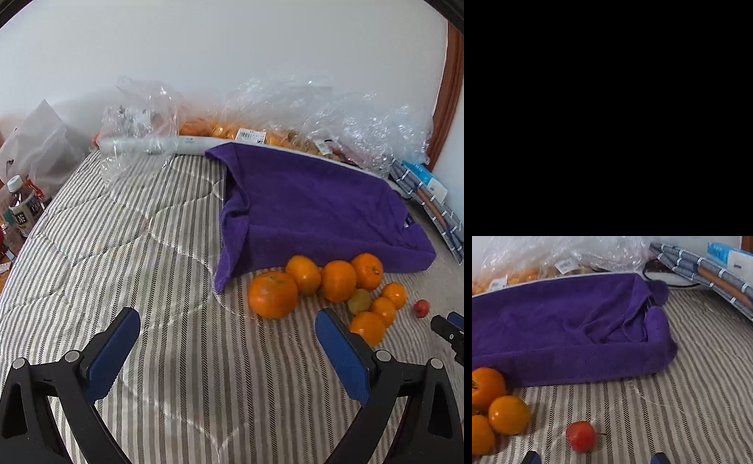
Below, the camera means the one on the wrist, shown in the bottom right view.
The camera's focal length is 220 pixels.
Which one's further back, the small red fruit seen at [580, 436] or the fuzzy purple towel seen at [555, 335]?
fuzzy purple towel
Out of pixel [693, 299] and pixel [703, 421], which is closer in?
pixel [703, 421]
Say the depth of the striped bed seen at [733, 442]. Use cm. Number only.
14.7
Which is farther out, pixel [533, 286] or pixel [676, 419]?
pixel [533, 286]
